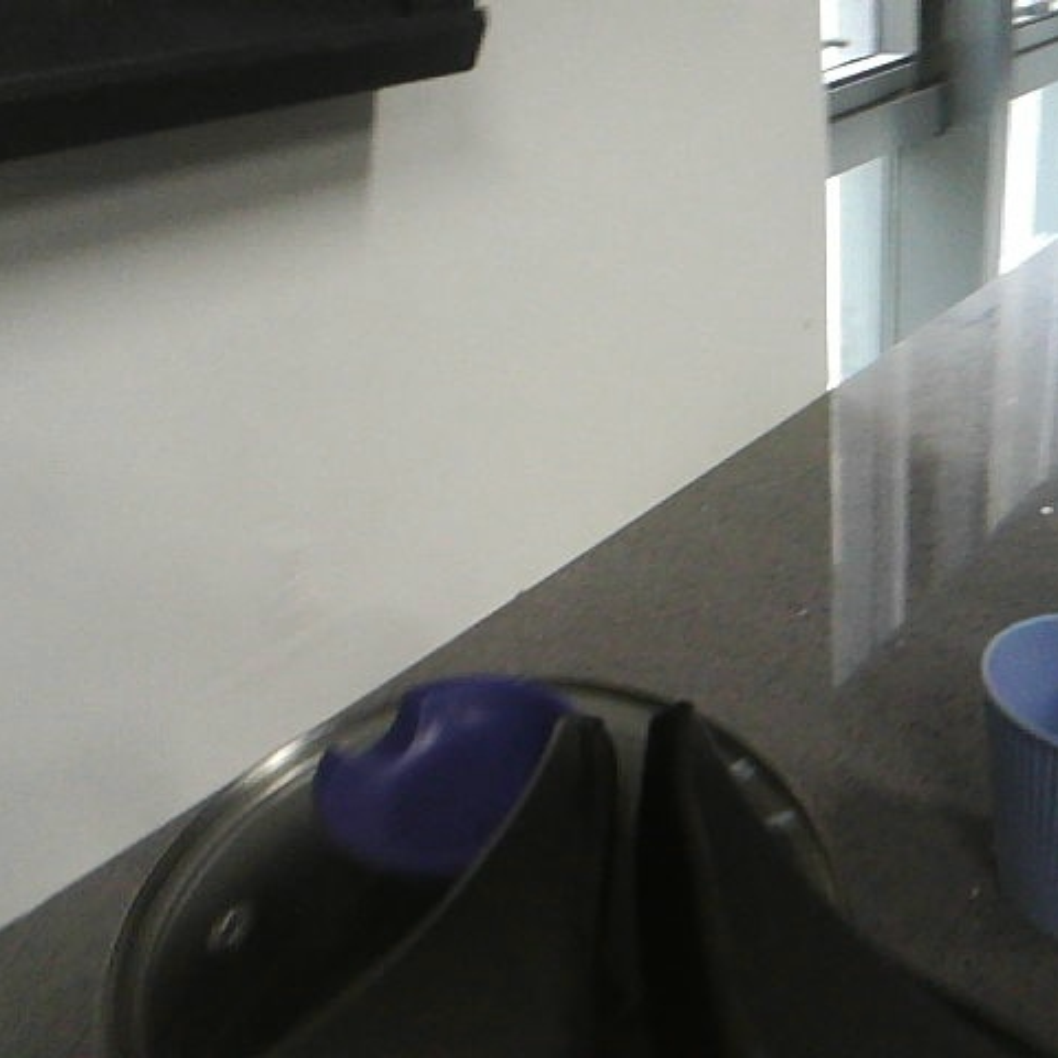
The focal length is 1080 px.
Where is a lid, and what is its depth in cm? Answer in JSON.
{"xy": [192, 884], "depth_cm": 27.3}
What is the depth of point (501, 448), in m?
0.594
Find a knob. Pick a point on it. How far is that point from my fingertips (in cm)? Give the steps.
Where the fingertips would meet: pixel (628, 793), depth: about 11.6 cm
Knob: pixel (444, 772), depth: about 24.1 cm
Forward = object depth - fingertip depth = 24.1 - 11.6 = 12.5 cm
Right of the fingertips: about -4.1 cm
Down from the fingertips: about 3.1 cm
Distance = sqrt(forward^2 + right^2 + down^2) = sqrt(12.5^2 + (-4.1)^2 + 3.1^2) = 13.5 cm
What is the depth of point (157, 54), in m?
0.337
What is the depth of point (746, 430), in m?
0.783
